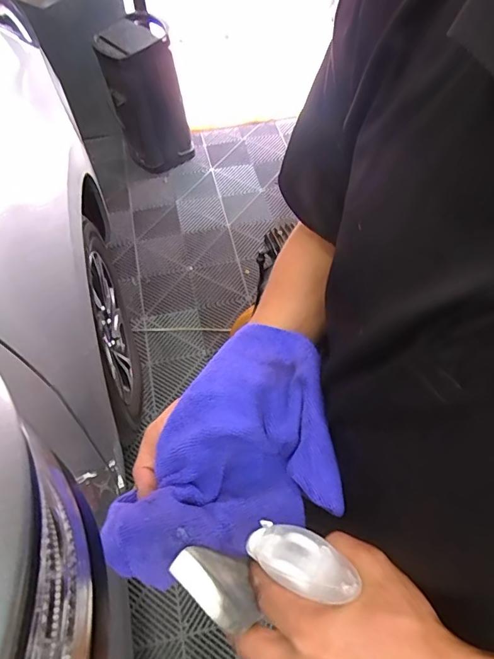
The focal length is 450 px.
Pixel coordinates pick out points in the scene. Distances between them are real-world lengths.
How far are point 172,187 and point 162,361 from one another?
2.590ft

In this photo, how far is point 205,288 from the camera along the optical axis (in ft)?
5.297

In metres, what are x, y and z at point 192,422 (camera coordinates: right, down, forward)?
(-0.042, 0.072, 0.345)

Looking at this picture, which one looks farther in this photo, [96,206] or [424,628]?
[96,206]

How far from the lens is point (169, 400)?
1396mm

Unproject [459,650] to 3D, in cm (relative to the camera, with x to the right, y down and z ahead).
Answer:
(12.1, 18.2, 25.3)

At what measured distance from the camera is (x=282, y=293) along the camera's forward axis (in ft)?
1.388

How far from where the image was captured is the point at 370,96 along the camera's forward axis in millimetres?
242

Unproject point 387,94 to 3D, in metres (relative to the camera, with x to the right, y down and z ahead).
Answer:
(0.074, -0.124, 0.234)

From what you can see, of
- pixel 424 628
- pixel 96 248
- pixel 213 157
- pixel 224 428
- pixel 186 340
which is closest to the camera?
pixel 424 628

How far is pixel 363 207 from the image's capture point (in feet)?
0.804

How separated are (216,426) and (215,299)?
1269 millimetres

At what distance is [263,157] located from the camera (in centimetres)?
200.2

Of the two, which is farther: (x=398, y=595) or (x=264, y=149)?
(x=264, y=149)

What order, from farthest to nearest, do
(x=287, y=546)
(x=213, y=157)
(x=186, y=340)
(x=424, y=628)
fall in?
(x=213, y=157) → (x=186, y=340) → (x=287, y=546) → (x=424, y=628)

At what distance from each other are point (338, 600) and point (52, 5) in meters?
2.326

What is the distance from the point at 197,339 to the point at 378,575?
1.258 m

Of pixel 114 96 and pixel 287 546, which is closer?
pixel 287 546

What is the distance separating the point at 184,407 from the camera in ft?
1.166

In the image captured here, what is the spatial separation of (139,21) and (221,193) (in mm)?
661

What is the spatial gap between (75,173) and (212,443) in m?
0.889

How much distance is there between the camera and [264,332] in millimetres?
402

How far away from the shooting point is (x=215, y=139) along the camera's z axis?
195.5 centimetres
